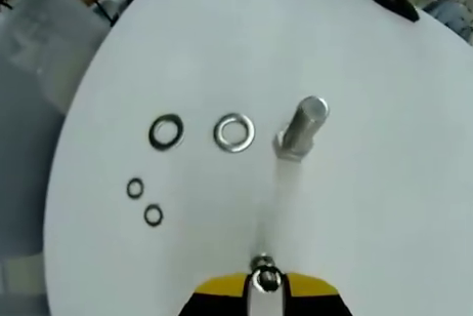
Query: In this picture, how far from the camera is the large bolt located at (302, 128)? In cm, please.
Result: It's roughly 13.3cm from the lens.
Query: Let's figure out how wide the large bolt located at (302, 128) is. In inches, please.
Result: 0.7in wide.
